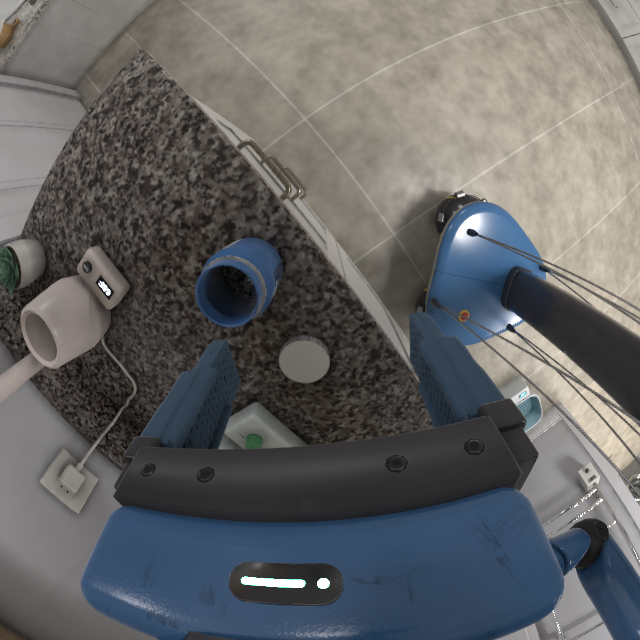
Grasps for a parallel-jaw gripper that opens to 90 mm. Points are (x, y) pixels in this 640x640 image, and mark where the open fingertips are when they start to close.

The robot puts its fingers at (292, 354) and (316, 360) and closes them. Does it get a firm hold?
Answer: No

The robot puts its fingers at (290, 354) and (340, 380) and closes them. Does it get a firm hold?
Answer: No

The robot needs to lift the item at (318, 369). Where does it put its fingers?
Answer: [[272, 354], [335, 361]]

